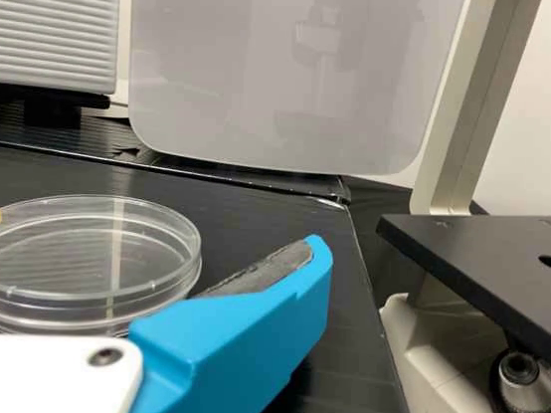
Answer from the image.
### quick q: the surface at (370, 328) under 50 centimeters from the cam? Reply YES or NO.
YES

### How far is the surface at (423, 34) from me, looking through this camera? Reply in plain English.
Depth: 35.0 centimeters.

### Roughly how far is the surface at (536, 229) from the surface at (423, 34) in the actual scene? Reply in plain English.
Around 17.2 centimeters.

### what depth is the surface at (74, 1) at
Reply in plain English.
Approximately 39.3 centimeters.

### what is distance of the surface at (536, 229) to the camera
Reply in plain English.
I'd say 30.5 centimeters.

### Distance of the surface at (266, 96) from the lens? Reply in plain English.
That's 36.2 centimeters.

